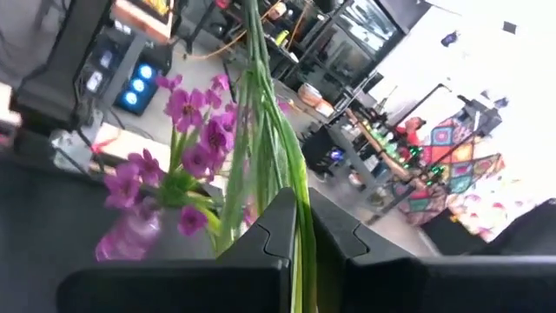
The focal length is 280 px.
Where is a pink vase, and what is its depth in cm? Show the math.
Pixel: (128, 240)
Edge pixels: (103, 236), (158, 236)
Size in the image = 158 - 103 = 55 px
Actual size ~ 8.3 cm
Distance = focal length * actual size / size in the image = 280 * 8.3 / 55 = 42.3 cm
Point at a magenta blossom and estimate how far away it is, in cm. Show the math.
Pixel: (194, 221)
Edge pixels: (181, 212), (198, 229)
Size in the image = sqrt((198 - 181)**2 + (229 - 212)**2) = 24 px
Actual size ~ 1.9 cm
Distance = focal length * actual size / size in the image = 280 * 1.9 / 24 = 22.2 cm
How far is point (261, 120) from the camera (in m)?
0.13
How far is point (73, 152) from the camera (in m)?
0.49
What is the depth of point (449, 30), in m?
4.66
